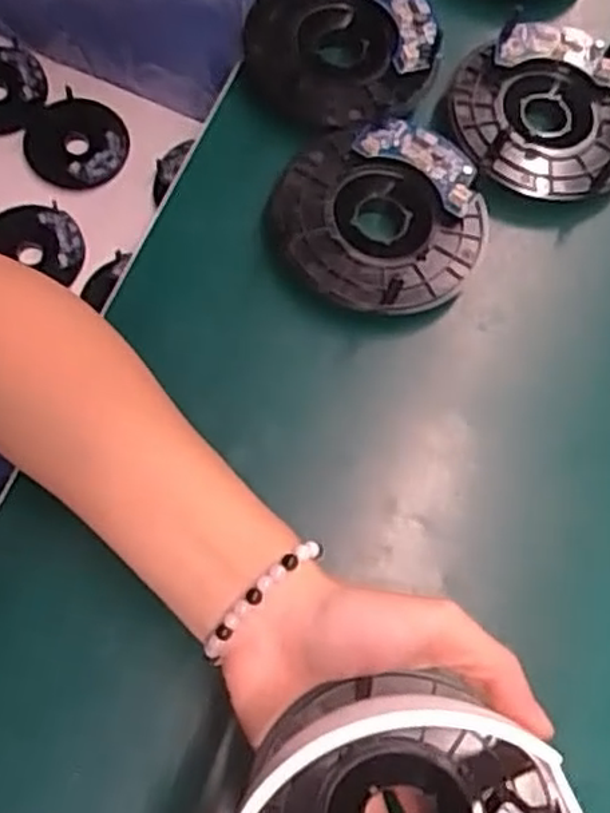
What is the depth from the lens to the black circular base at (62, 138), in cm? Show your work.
Edges: (29, 120), (122, 167)
Physical span across the view ~ 10.5 cm
Apparent span = sqrt((122 - 29)**2 + (167 - 120)**2) = 104 px
Focal length ~ 840 px
Depth = focal length * physical span / apparent span = 840 * 10.5 / 104 = 84.8 cm
